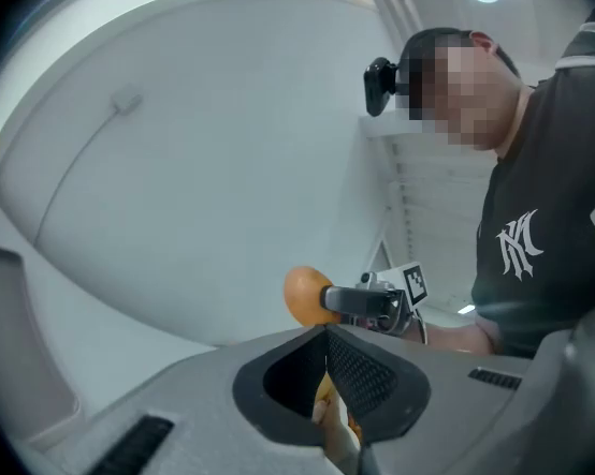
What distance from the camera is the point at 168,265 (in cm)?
50.5

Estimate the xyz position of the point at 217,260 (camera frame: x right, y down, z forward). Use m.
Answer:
(-0.326, 0.089, 0.630)

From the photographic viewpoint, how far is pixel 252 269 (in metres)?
0.752

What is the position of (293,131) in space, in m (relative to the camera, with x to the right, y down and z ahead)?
(-0.029, -0.544, 0.752)

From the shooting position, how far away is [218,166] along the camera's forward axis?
57.2 centimetres

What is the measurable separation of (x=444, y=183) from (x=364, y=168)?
3.191 feet

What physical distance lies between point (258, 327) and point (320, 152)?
1.066 metres

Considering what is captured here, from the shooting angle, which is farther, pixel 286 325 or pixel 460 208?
pixel 460 208

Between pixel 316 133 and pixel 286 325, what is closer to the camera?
pixel 316 133

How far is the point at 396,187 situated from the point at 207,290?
198.6 cm

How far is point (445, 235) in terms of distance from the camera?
180.0 centimetres

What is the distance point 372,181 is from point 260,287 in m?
1.342

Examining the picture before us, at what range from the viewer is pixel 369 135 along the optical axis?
1163 millimetres

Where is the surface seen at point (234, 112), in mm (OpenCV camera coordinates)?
(-264, -506, 553)

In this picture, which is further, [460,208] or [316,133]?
[460,208]

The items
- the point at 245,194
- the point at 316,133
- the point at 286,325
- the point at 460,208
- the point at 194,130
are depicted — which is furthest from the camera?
the point at 460,208

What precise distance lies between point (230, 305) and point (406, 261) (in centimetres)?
311.3

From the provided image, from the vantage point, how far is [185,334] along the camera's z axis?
1.798ft

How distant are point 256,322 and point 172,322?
0.414 metres

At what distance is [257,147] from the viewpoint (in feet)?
2.146

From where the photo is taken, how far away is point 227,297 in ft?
2.216

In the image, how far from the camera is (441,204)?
149.0cm

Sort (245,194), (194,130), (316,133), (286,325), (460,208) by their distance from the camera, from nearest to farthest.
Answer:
1. (194,130)
2. (245,194)
3. (316,133)
4. (286,325)
5. (460,208)
